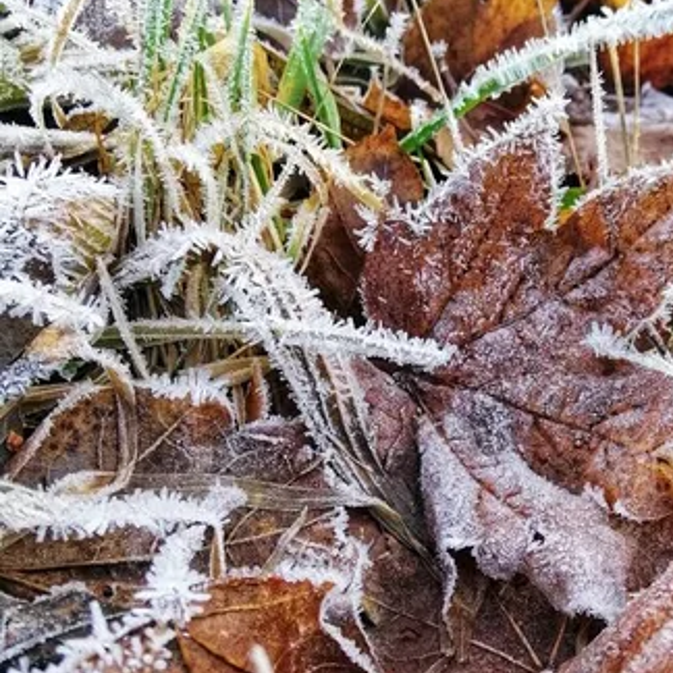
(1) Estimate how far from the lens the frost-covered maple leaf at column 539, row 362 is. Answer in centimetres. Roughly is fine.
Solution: about 33cm
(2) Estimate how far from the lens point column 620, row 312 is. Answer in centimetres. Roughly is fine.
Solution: about 32cm
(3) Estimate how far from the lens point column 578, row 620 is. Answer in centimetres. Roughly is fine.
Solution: about 31cm
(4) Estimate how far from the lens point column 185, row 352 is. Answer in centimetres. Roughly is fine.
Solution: about 33cm
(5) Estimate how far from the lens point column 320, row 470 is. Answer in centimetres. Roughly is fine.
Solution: about 32cm
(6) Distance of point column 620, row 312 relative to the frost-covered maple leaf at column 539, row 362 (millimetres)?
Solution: about 18mm
